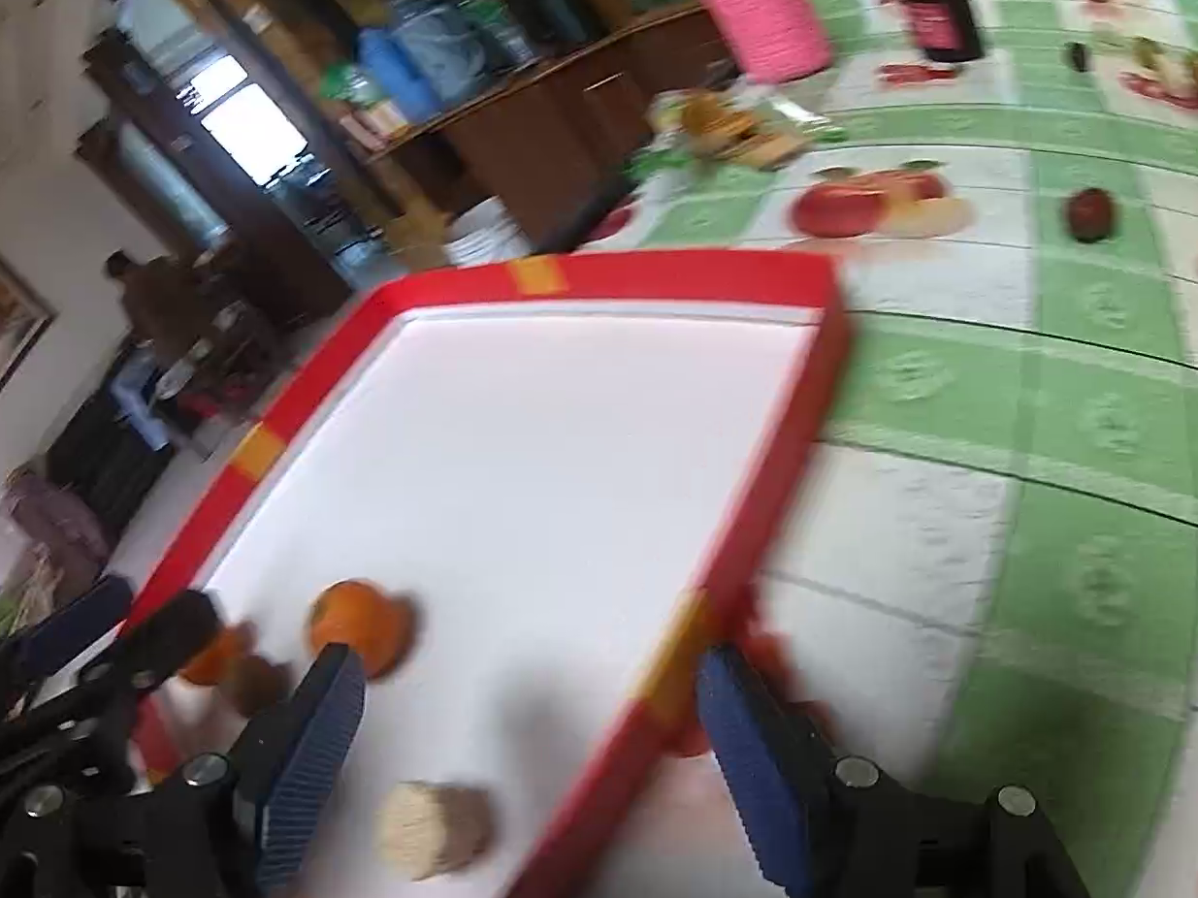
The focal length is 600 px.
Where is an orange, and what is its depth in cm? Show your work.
Pixel: (353, 613)
Endpoints: (313, 605), (408, 647)
Apparent span = √((408 − 313)² + (647 − 605)²) = 104 px
True span ≈ 3.2 cm
Depth = focal length × true span / apparent span = 600 × 3.2 / 104 = 18.5 cm
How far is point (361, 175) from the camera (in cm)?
190.8
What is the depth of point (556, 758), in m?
0.138
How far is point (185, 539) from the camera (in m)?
0.290
